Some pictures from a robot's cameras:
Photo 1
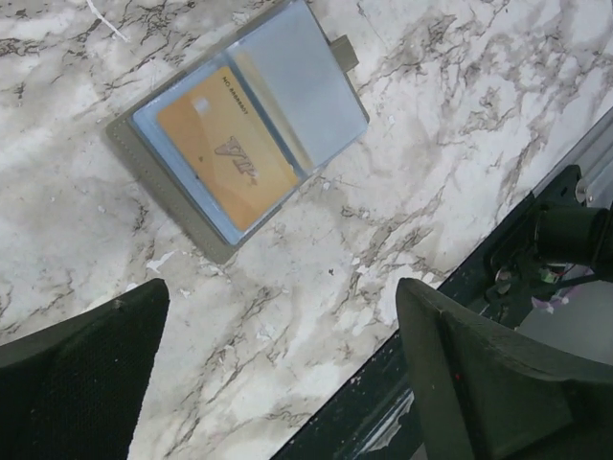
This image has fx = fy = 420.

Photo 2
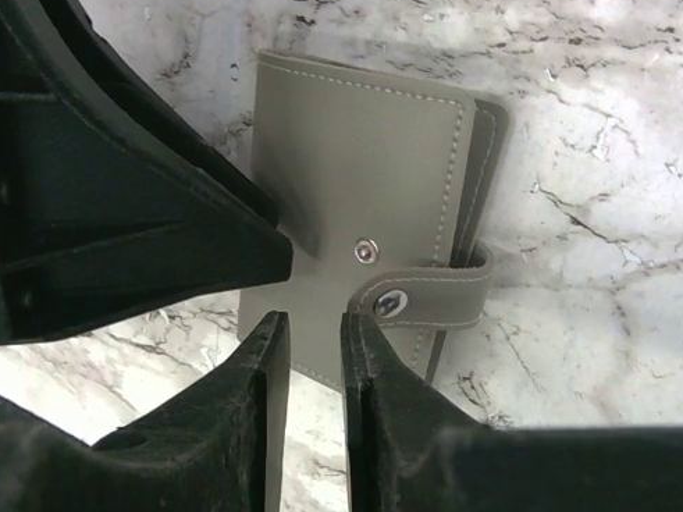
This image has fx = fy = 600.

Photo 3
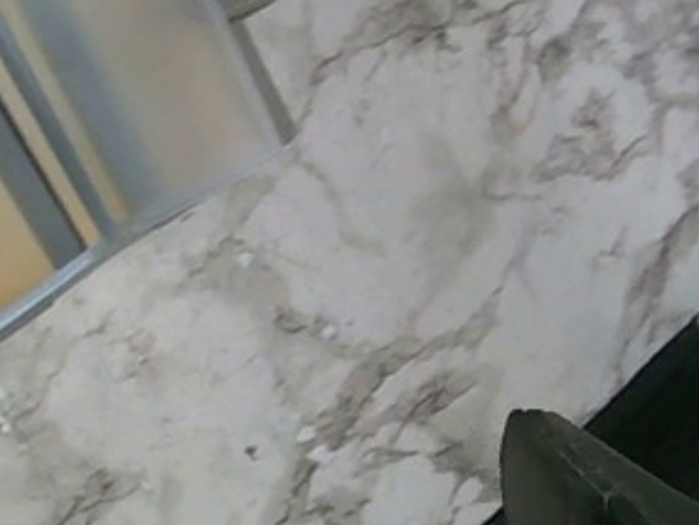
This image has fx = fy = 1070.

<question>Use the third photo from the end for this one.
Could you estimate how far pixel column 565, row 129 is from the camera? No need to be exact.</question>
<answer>Somewhere near 49 centimetres.</answer>
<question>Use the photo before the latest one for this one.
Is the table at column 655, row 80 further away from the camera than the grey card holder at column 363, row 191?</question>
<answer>No.</answer>
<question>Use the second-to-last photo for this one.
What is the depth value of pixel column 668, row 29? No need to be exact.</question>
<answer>Its depth is about 15 centimetres.</answer>
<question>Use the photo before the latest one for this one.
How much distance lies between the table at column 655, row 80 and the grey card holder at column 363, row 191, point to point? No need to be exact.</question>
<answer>I'd say 8 centimetres.</answer>
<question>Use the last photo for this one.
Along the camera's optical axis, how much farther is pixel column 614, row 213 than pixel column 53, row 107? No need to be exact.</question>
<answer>by 22 centimetres</answer>
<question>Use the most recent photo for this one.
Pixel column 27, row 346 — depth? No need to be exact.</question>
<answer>That's 31 centimetres.</answer>
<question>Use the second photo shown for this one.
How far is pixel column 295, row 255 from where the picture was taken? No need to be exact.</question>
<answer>The depth is 20 centimetres.</answer>
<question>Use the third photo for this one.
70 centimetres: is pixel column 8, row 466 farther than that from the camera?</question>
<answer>No.</answer>
